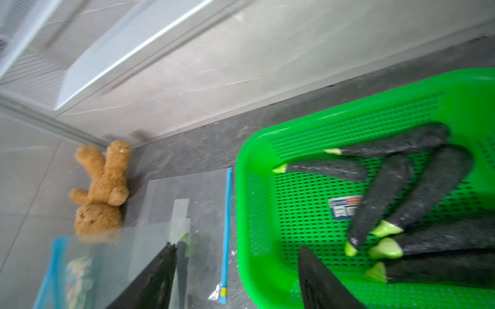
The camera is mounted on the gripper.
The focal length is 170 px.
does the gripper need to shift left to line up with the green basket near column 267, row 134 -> no
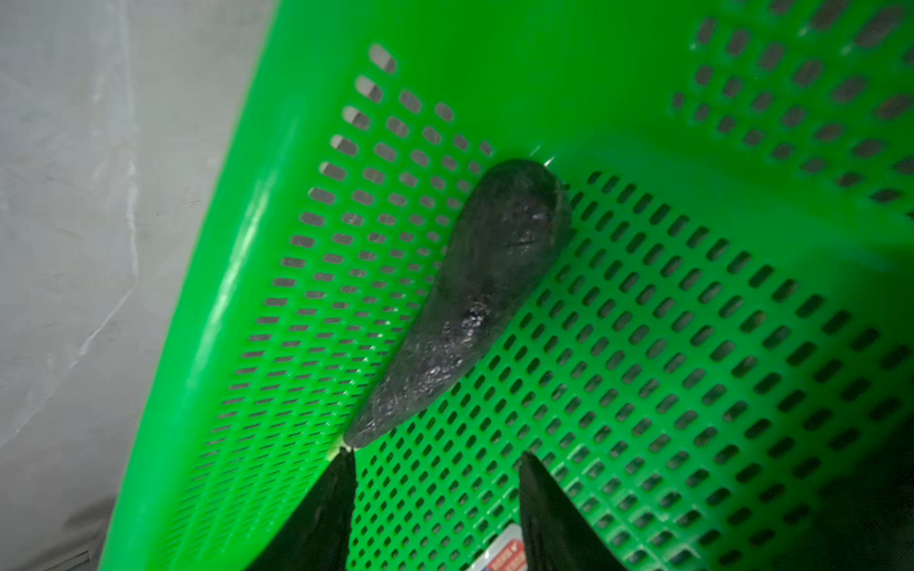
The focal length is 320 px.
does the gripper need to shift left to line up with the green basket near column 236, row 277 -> yes
